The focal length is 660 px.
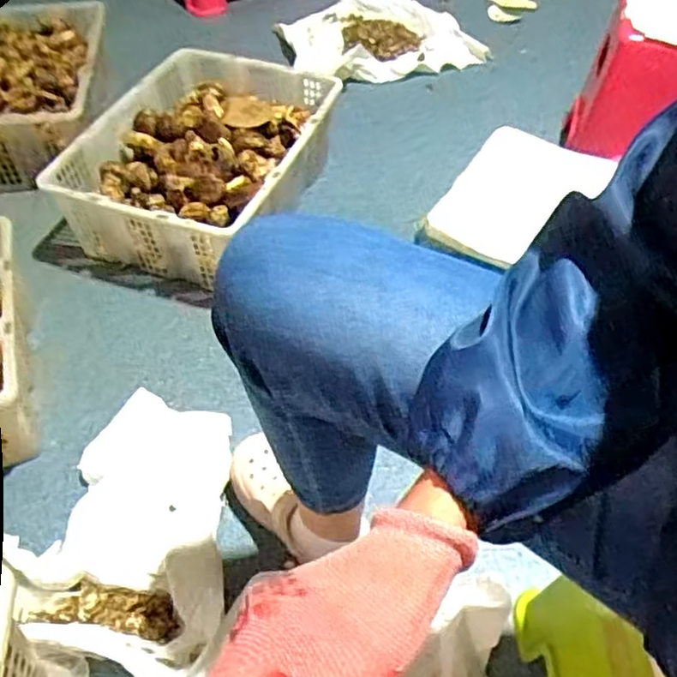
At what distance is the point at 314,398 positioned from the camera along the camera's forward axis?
0.43 metres

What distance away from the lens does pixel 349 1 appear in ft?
5.36

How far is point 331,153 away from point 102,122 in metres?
0.42

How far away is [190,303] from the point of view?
1058mm

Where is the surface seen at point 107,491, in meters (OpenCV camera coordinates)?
(-0.284, 0.188, 0.813)

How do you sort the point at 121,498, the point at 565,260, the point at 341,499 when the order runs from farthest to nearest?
1. the point at 121,498
2. the point at 341,499
3. the point at 565,260

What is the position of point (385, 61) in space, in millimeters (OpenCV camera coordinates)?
(104, -614, 1467)

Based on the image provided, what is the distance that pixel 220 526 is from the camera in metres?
0.82

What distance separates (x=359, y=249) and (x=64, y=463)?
645mm

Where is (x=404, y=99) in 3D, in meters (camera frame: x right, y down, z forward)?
(0.139, -0.507, 1.406)

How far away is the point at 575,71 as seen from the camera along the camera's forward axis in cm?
153.3

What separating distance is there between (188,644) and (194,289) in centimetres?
56.8

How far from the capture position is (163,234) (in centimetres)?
99.9

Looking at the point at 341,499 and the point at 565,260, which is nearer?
the point at 565,260

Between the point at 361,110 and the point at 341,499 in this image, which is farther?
the point at 361,110

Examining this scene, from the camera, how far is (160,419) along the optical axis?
0.89 m

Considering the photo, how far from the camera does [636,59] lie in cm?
105.5

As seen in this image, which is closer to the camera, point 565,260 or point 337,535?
point 565,260

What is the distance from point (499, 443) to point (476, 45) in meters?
1.44

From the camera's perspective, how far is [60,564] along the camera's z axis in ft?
2.38

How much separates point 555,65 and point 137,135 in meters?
0.96

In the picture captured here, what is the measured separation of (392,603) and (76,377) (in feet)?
2.57

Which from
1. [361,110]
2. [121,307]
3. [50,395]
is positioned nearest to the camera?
[50,395]
